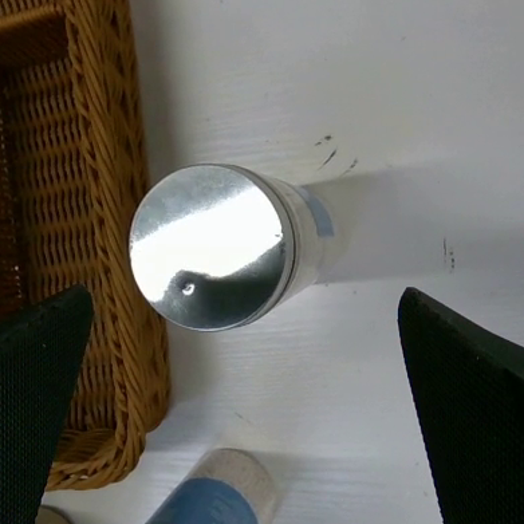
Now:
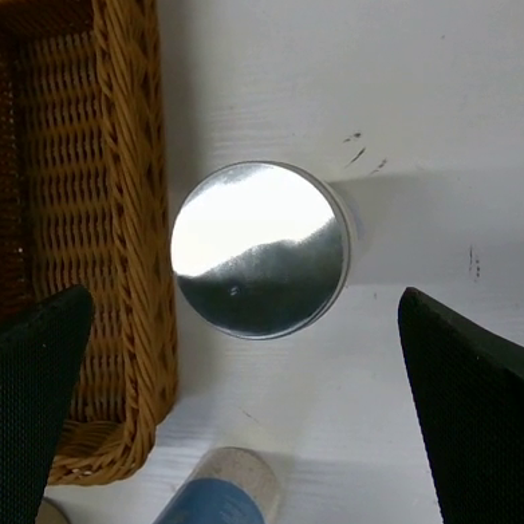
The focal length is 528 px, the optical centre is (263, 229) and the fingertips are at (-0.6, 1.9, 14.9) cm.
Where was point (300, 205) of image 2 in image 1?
[244, 205]
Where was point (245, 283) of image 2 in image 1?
[199, 281]
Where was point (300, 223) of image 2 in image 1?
[246, 222]
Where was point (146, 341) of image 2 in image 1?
[133, 347]
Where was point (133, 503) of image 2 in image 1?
[134, 508]
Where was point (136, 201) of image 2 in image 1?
[115, 214]
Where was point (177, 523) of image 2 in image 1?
[166, 520]
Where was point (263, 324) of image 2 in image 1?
[216, 319]
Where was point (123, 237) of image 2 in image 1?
[106, 249]
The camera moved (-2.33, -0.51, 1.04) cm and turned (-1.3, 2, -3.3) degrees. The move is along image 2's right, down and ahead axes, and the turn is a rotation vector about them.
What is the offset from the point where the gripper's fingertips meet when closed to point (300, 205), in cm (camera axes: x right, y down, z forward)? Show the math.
Same point in image 1: (244, 205)
Lens distortion: small
Without the rotation = (244, 205) rotated by (1.3, -2, 3.3) degrees = (227, 191)
Parallax in x = 227 - 300 = -73 px
Pixels from centre = 227 - 263 = -36 px
Depth = (focal length · move right - pixels from centre · move ahead) / parallax = (528 · (-2.33) - (-36) · 1.04) / (-73) = (-1230.24 - (-37.44)) / (-73) = -1192.8 / (-73) = 16.3 cm
Right of the camera = (x - centre x) · depth / focal length = (300 - 263) · 16.3 / 528 = 1.1 cm
Down from the camera = (y - centre y) · depth / focal length = (205 - 229) · 16.3 / 528 = -0.7 cm
From the fingertips = (right, down, depth) - fingertips = (1.1, -0.7, 16.3) - (-0.6, 1.9, 14.9) = (1.7, -2.6, 1.4) cm
Is that point where the fingertips would close? no
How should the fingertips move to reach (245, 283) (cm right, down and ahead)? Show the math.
Same point in image 1: (199, 281)
Lens distortion: small
Without the rotation = (199, 281) rotated by (1.3, -2, 3.3) degrees = (178, 265)
Parallax in x = 178 - 245 = -67 px
Pixels from centre = 178 - 263 = -85 px
Depth = (focal length · move right - pixels from centre · move ahead) / parallax = (528 · (-2.33) - (-85) · 1.04) / (-67) = (-1230.24 - (-88.4)) / (-67) = -1141.84 / (-67) = 17.0 cm
Right of the camera = (x - centre x) · depth / focal length = (245 - 263) · 17.0 / 528 = -0.6 cm
Down from the camera = (y - centre y) · depth / focal length = (283 - 229) · 17.0 / 528 = 1.7 cm
From the fingertips = (right, down, depth) - fingertips = (-0.6, 1.7, 17.0) - (-0.6, 1.9, 14.9) = (0.0, -0.2, 2.1) cm
Is that point where the fingertips would close? maybe
